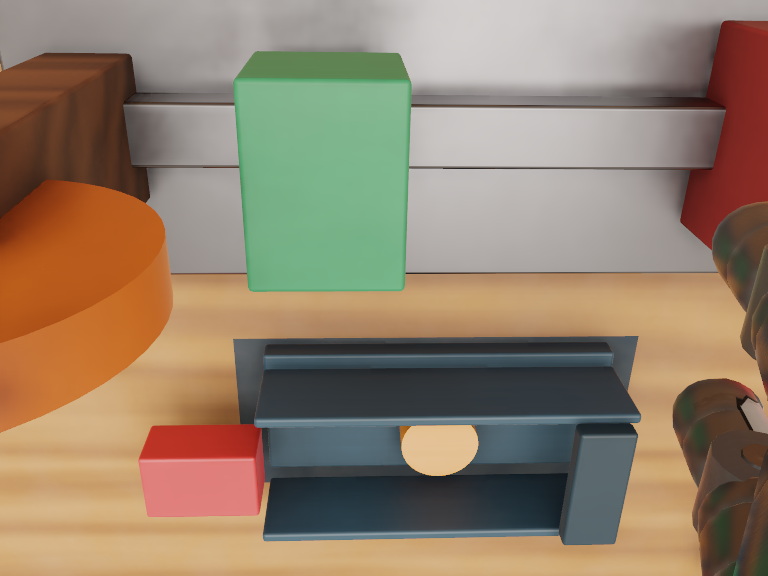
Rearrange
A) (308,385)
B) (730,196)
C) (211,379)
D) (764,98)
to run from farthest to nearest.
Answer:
1. (211,379)
2. (308,385)
3. (730,196)
4. (764,98)

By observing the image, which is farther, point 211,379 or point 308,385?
point 211,379

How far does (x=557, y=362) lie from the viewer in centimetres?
41.8

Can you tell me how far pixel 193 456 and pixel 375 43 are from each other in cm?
22.4

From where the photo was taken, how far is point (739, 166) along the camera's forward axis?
321 millimetres

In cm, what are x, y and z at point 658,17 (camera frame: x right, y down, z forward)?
(12.6, -12.4, 33.5)

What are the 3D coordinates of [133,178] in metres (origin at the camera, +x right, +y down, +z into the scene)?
(-0.115, -0.050, 0.335)

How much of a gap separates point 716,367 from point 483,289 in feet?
0.510

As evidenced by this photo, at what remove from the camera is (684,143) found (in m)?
0.339

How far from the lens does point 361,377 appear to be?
0.404m

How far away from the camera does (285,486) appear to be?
0.438m

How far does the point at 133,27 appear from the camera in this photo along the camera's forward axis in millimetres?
327

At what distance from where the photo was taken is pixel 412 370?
41.1cm

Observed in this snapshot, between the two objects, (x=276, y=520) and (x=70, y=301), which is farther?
(x=276, y=520)

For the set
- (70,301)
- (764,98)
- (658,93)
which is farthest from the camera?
(658,93)

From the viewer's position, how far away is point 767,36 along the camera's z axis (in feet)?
0.982

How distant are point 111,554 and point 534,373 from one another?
30.6 cm

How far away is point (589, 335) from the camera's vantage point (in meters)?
0.427

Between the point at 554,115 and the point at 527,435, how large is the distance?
200 millimetres

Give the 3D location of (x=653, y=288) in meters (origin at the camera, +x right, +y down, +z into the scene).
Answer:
(0.153, 0.000, 0.415)

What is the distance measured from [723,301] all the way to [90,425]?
0.380m

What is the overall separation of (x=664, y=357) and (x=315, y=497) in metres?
0.223

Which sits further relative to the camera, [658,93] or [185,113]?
[658,93]
